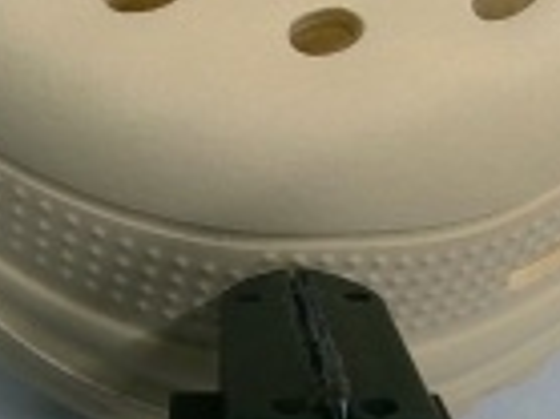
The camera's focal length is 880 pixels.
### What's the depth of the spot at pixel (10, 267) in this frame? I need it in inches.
4.2 inches from the camera.

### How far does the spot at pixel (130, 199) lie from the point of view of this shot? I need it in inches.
Maybe 3.7 inches.

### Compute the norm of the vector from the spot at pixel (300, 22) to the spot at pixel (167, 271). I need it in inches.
Best guess: 1.3 inches.

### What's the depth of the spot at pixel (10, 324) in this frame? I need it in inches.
The camera is 4.3 inches from the spot at pixel (10, 324).

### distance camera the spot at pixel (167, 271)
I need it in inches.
3.9 inches or so.

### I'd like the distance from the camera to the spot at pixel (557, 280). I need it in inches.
The camera is 5.2 inches from the spot at pixel (557, 280).

